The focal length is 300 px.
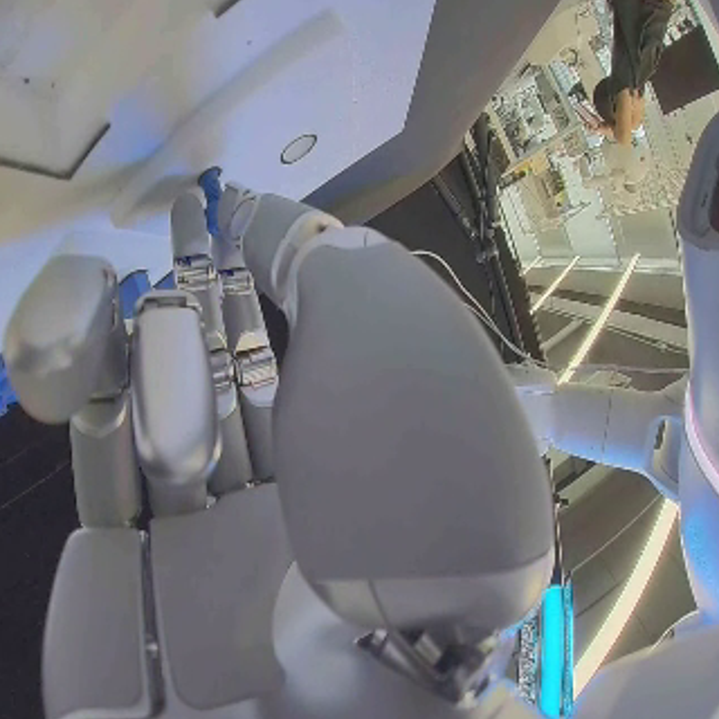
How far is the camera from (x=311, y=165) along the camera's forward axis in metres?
0.173

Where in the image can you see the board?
(48, 12)

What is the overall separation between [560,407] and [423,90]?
16.32 inches

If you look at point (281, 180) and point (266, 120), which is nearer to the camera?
point (266, 120)

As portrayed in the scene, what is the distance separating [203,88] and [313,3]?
40mm

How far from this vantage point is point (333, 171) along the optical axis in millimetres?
213

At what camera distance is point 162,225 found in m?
0.122

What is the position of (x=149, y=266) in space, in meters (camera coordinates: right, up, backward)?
(-0.123, 0.041, -0.147)

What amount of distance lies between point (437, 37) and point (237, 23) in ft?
0.379

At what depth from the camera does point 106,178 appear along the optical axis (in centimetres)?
7.2

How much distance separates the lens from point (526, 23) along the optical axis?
151 millimetres

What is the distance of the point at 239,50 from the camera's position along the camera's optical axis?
63mm

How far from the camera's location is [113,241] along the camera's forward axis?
10.4 centimetres

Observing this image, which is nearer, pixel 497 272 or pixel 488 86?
pixel 488 86

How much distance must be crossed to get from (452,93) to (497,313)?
557mm

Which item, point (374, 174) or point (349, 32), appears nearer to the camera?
point (349, 32)

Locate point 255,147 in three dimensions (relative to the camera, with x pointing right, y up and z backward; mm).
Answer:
(-45, 75, -115)

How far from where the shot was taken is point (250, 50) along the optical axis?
0.066 meters
